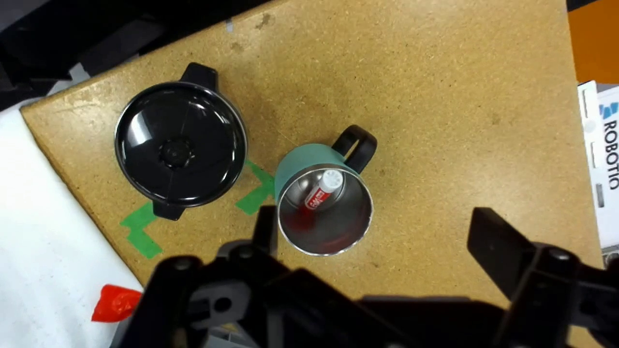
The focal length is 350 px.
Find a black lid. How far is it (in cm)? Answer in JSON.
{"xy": [181, 141], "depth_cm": 31.8}
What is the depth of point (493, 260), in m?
0.140
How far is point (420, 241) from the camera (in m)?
0.473
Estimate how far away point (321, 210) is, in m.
0.391
